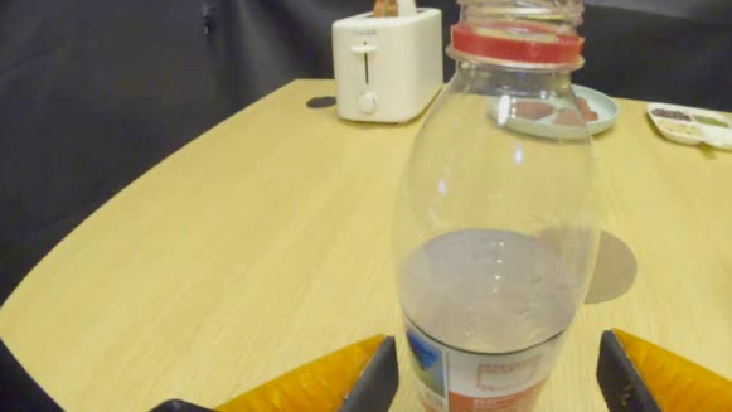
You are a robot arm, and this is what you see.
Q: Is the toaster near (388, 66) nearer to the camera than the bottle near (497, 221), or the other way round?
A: bottle
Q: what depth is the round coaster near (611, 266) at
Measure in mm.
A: 248
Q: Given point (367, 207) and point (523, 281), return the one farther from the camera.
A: point (367, 207)
